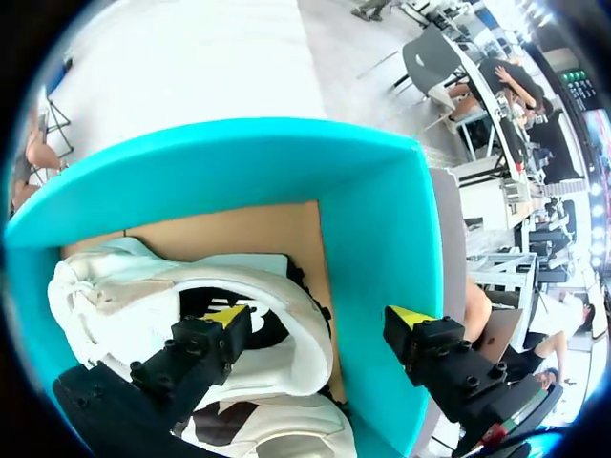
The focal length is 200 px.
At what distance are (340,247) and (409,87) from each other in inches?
87.53

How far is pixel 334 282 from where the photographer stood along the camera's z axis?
0.198 metres

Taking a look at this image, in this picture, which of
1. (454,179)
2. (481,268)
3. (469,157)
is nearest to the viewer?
(454,179)

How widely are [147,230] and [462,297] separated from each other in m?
0.528

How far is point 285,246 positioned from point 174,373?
0.518 ft

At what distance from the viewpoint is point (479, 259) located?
144.2cm

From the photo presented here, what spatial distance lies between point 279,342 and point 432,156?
6.182 ft

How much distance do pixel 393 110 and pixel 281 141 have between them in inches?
69.19

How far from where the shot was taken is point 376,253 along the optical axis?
13.1 centimetres

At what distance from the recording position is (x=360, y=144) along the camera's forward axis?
7.8 cm

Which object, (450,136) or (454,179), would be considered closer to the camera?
(454,179)

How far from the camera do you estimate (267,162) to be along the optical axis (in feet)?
0.279

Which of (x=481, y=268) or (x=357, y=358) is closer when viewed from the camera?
(x=357, y=358)

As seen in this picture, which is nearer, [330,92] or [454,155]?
[330,92]

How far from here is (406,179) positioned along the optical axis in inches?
3.79

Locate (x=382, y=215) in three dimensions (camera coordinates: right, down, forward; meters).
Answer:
(0.039, -0.012, 0.120)

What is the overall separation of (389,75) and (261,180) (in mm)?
2122

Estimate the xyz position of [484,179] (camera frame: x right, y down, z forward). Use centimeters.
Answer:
(144.1, -47.9, 126.6)

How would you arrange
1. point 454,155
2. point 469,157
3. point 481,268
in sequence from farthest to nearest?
point 469,157, point 454,155, point 481,268

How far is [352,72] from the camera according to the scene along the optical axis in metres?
1.235

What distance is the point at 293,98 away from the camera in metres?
1.025

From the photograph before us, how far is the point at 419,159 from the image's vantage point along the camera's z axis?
0.282 ft

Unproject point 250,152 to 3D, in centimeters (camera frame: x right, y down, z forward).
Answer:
(-2.7, -3.2, 7.0)
